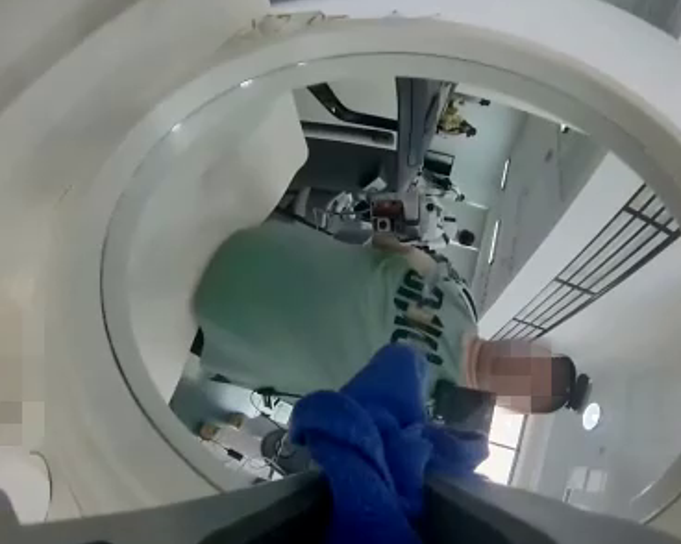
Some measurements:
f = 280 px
1. Depth of the point at (559, 113) from the viewer?
10.2 inches.
2. Tell me the distance from the camera to the point at (278, 102).
26.8 inches.
3. Next: the point at (274, 494) or the point at (469, 309), which is closer to the camera?
The point at (274, 494).
